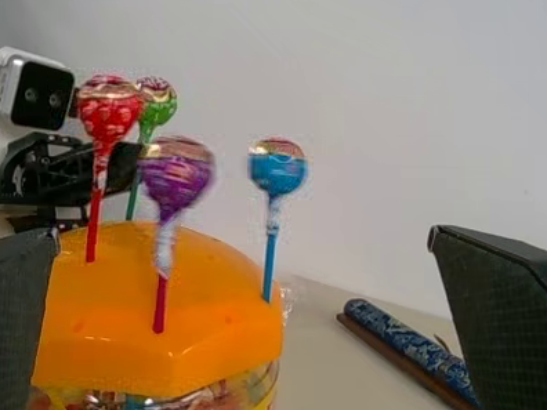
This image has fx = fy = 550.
**Question:** Please determine whether point [344, 341] is closer to the camera than point [258, 360]. Answer yes or no.
**Answer:** No.

**Question:** Find the depth of point [263, 298]. Answer in cm.
**Answer:** 23.4 cm.

**Question:** From the camera, how far is point [126, 303]? Answer in cm.
**Answer:** 20.9 cm.

**Question:** Check whether the distance from the camera to point [112, 381] is below 9 cm. Answer yes or no.
**Answer:** No.

**Question:** Next, the distance between point [236, 399] and point [344, 341]. Answer in cm.
**Answer:** 38.8 cm.

**Question:** Determine the distance from point [263, 298] to point [158, 155]. Answer in cm.
**Answer:** 8.2 cm.

**Question:** Taking depth into account, what's the distance between point [258, 360] and point [112, 381]? Answer in cm.
**Answer:** 6.1 cm.

